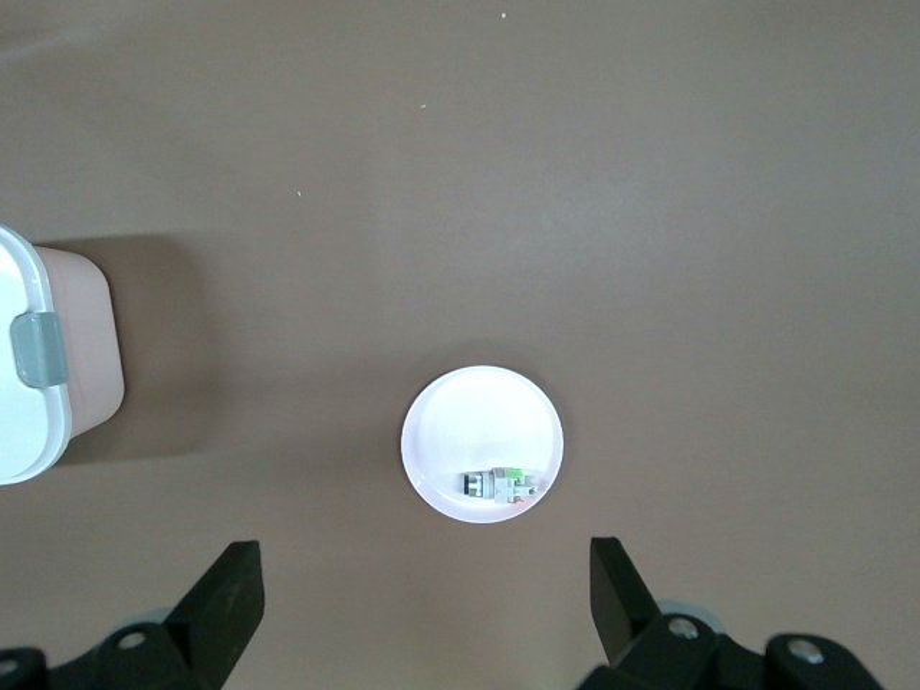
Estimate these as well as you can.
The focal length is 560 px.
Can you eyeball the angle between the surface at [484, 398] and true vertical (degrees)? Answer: 89 degrees
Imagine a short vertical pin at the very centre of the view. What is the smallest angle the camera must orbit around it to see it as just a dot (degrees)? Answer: 7 degrees
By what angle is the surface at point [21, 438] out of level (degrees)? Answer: 1 degree
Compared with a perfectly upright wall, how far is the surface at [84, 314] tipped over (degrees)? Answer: 12 degrees
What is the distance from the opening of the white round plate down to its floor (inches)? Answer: 0.5 in
